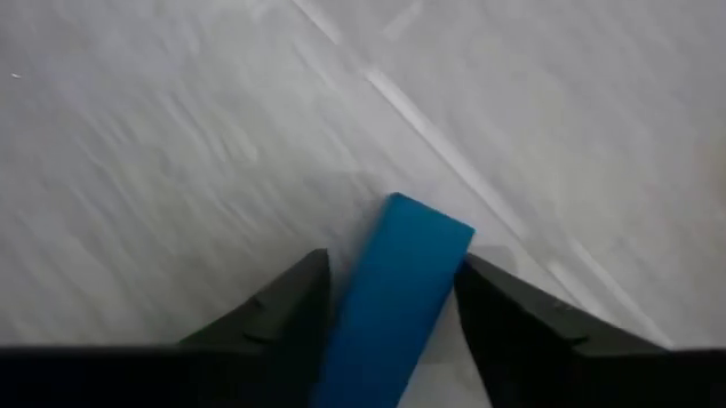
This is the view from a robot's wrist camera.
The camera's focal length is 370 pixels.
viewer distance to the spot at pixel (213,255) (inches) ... 4.1
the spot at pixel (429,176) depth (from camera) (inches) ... 4.3
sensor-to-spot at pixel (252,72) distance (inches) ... 4.2
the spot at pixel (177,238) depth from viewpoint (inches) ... 4.1
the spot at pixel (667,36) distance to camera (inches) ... 4.6
